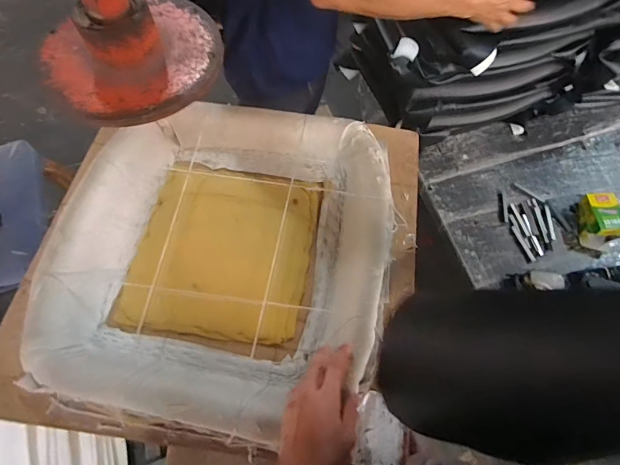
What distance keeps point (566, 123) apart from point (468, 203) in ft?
1.489

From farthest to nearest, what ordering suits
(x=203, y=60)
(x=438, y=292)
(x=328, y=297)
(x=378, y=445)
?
(x=438, y=292), (x=328, y=297), (x=378, y=445), (x=203, y=60)

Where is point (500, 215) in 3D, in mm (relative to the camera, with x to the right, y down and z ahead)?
(527, -47, 1091)

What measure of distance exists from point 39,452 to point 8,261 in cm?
49.3

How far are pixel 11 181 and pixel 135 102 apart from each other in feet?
3.771

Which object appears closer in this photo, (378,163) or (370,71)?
(378,163)

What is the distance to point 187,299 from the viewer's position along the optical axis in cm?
66.5

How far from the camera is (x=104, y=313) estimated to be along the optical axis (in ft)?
2.303

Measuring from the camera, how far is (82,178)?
73.5 cm

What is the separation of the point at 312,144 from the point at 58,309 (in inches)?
19.94

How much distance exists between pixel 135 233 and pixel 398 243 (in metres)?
0.480

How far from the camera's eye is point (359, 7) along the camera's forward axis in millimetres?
633

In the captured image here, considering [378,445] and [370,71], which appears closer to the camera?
[378,445]

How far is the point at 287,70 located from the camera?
89.1 cm

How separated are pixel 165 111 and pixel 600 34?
1.074 m

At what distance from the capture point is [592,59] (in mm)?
967

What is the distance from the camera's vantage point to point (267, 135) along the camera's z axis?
0.810 metres

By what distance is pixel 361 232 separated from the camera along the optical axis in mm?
691

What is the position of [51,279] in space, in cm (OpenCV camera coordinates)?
(-39.1, 6.9, 65.2)

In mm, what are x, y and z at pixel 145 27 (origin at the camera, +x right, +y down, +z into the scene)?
(-126, -158, 306)

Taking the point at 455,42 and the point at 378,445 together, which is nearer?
the point at 378,445

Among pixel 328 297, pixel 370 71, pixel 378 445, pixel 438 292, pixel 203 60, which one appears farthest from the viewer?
pixel 370 71

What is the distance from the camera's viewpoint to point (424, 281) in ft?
3.512
